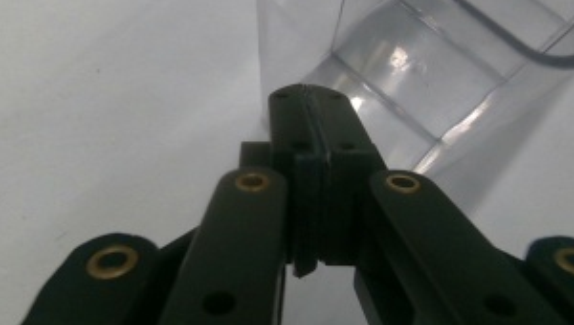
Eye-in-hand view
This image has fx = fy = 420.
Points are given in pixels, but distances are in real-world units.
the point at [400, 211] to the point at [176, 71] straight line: 12.5 cm
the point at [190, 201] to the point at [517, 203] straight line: 12.0 cm
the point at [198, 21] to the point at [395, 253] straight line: 14.4 cm
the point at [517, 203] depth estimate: 15.5 cm
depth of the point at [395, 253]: 6.9 cm
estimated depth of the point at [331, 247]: 9.2 cm
